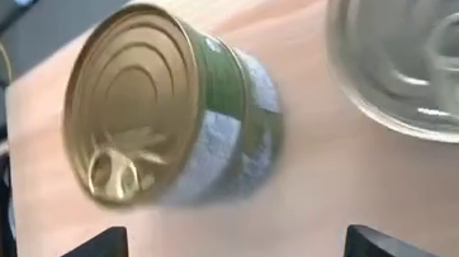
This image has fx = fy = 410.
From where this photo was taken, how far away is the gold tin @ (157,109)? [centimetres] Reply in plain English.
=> The camera sees the gold tin @ (157,109) at a depth of 15.9 centimetres.
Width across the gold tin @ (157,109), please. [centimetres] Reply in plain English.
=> Width-wise, the gold tin @ (157,109) comes in at 10.1 centimetres.
